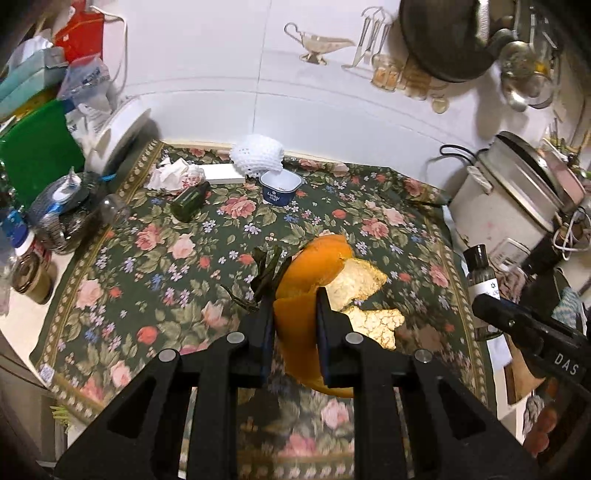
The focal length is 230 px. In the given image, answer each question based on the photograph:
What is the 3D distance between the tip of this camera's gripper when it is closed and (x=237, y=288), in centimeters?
18.7

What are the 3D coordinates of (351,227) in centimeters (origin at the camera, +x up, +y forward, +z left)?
(1.9, 41.6, -10.4)

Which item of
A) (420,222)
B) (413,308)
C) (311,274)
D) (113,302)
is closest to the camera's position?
(311,274)

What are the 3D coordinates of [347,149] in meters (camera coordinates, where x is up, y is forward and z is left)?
(0.196, 0.468, -0.113)

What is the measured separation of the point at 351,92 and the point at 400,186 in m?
0.25

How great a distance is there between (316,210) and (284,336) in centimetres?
34.9

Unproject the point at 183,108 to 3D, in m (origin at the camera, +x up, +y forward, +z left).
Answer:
(0.284, 0.397, 0.247)

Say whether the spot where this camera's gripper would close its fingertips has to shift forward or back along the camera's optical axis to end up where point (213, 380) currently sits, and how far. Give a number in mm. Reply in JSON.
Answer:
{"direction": "back", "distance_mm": 77}

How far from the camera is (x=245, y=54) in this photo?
1.044ft

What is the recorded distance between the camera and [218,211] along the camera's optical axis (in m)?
0.38

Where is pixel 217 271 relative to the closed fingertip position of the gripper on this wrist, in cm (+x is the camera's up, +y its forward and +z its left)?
(-1.3, 17.7, 11.1)

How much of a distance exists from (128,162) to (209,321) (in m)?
0.34

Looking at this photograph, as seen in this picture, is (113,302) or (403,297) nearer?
(113,302)

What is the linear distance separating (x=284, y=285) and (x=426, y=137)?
0.50 metres

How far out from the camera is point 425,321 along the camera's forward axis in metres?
0.30

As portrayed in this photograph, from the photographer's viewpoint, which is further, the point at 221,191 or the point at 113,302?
the point at 221,191

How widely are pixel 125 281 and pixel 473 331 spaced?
0.59m

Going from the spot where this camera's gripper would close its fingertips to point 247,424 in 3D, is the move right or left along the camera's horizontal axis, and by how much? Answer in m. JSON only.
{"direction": "left", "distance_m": 0.053}

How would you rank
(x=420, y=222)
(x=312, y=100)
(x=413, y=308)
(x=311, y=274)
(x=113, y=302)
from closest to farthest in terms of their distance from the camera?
(x=311, y=274) → (x=113, y=302) → (x=413, y=308) → (x=312, y=100) → (x=420, y=222)

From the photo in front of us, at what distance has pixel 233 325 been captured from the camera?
26.1cm

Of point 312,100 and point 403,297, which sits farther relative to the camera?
point 312,100

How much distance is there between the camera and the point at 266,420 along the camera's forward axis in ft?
0.62

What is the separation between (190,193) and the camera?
1.163ft

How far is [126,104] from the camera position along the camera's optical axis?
10.95 inches

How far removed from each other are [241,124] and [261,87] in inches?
3.73

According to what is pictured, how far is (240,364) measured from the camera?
67 millimetres

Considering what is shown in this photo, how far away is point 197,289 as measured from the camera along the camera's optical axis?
11.14 inches
